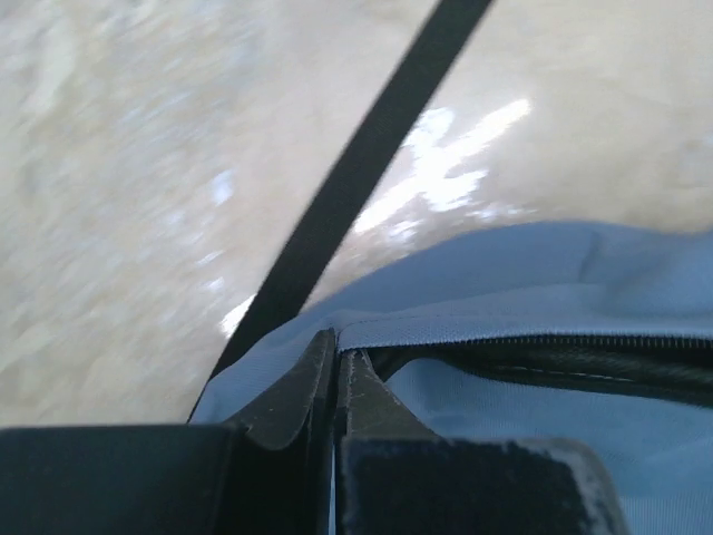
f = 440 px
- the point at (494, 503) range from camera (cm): 3.0
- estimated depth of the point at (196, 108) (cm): 23.0
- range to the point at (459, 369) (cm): 20.9
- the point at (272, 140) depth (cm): 23.3
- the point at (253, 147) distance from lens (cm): 23.2
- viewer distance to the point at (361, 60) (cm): 23.5
